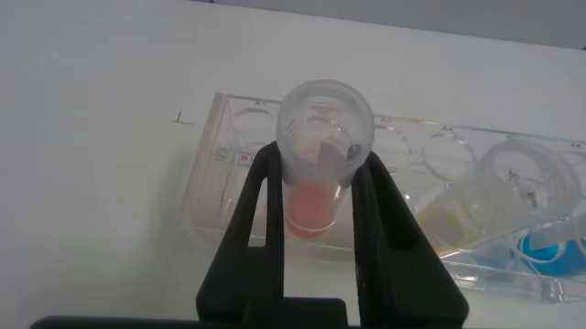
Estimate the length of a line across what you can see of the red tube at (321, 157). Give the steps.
Actual size ≈ 3.0 cm
Edge pixels: (282, 161), (368, 154)
Size in pixels = √((368 − 282)² + (161 − 154)²) = 86 px
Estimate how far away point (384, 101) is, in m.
0.271
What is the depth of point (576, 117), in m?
0.270
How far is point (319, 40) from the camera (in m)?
0.306
